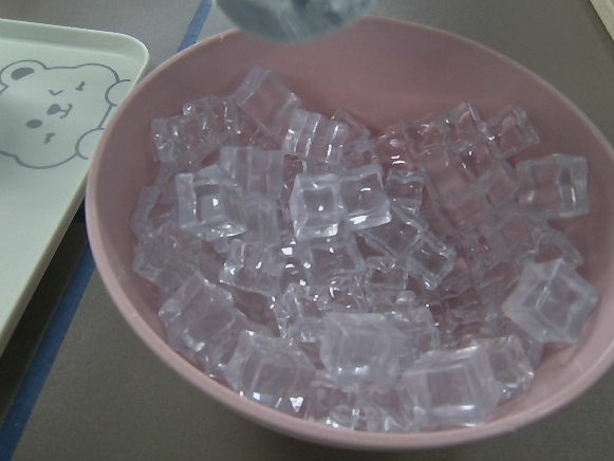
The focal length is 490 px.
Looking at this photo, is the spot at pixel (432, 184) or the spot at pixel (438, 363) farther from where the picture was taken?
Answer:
spot at pixel (432, 184)
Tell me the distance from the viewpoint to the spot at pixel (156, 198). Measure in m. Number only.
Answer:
0.20
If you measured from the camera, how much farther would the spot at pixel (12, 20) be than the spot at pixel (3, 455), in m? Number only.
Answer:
0.16
